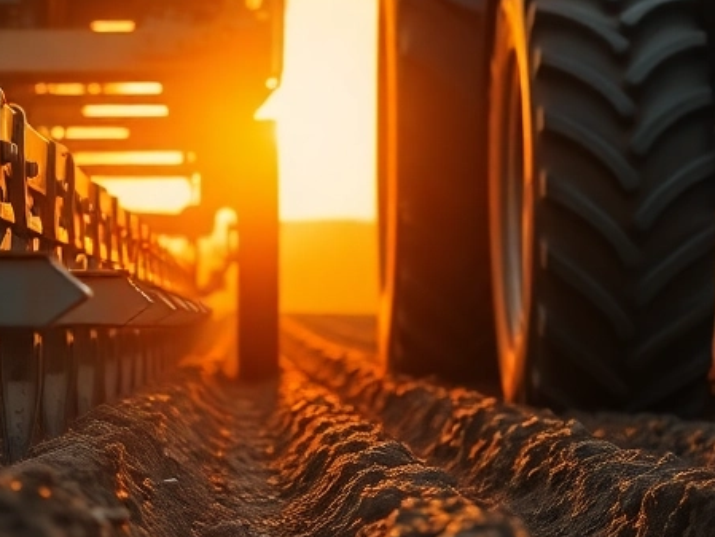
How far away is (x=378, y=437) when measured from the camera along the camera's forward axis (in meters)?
5.63

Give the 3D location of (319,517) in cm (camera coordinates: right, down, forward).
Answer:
(-8, 50, 451)

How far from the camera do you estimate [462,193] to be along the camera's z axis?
315 inches

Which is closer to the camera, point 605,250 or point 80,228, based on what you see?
point 605,250

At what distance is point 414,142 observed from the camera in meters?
7.85

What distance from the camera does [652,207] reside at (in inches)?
222

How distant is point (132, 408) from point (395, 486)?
9.60ft

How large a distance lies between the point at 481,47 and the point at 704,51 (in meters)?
1.87

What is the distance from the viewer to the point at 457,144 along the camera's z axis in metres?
7.87

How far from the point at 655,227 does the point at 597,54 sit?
47cm

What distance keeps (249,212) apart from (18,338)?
567 centimetres

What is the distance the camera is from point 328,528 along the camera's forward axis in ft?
13.8

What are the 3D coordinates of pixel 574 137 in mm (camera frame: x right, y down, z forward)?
(541, -328, 5683)

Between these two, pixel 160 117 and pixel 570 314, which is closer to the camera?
pixel 570 314

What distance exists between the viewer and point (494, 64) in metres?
6.86

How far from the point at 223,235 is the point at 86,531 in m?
12.6

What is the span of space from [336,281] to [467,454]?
6669cm

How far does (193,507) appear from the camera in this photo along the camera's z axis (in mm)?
4734

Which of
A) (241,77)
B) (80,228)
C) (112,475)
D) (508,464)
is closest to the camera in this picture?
(112,475)

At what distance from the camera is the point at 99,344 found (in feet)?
24.5

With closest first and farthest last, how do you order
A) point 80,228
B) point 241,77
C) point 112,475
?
point 112,475 → point 80,228 → point 241,77

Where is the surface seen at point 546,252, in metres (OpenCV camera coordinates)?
(0.48, -0.04, 5.77)
